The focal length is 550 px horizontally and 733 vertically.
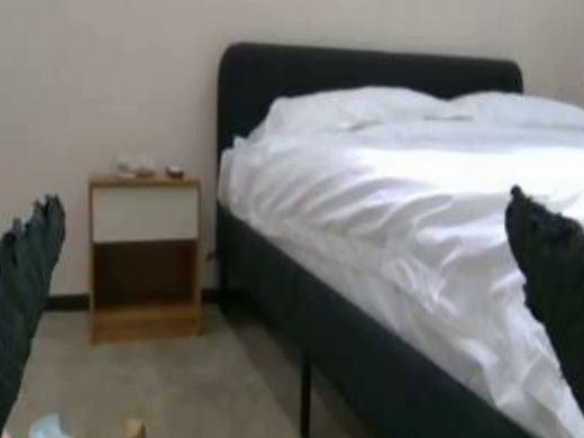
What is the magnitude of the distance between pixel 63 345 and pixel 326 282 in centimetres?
106.7

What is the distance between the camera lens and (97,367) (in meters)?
1.69

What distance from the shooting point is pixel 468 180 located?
0.83 m

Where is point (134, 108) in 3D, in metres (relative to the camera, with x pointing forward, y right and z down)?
(2.142, -0.634, -0.335)

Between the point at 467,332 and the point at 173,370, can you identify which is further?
the point at 173,370

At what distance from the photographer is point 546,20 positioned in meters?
2.75

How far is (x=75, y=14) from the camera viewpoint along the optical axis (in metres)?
2.03

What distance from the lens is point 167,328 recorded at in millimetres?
1949

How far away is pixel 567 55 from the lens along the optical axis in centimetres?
282.6

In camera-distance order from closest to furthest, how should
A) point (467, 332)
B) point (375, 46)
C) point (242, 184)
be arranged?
point (467, 332) < point (242, 184) < point (375, 46)

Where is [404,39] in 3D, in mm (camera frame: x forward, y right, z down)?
(2515, 503, -609)

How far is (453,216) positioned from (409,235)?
0.309 ft

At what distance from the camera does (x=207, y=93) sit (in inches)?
87.94

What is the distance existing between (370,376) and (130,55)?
4.920 feet

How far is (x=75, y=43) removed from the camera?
2.04m

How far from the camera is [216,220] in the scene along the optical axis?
226.2 cm

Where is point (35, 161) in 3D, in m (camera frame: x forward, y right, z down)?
(2.038, -0.996, -0.170)

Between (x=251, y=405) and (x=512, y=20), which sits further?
(x=512, y=20)

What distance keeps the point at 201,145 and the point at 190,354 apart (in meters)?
0.71

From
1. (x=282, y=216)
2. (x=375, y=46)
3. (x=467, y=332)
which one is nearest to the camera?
(x=467, y=332)

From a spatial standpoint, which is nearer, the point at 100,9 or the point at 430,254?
the point at 430,254

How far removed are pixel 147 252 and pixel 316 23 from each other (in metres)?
1.03

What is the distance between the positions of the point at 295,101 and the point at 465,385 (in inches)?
55.05
